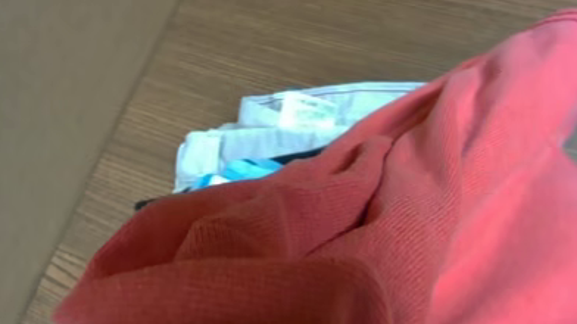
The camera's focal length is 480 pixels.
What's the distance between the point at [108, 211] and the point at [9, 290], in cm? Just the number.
10.3

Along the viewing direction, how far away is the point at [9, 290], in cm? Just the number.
39.0

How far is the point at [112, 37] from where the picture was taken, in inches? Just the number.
16.2

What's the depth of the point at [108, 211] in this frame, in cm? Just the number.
42.6

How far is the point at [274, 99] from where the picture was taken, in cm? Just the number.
35.1

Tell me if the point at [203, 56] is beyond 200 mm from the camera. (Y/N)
Y

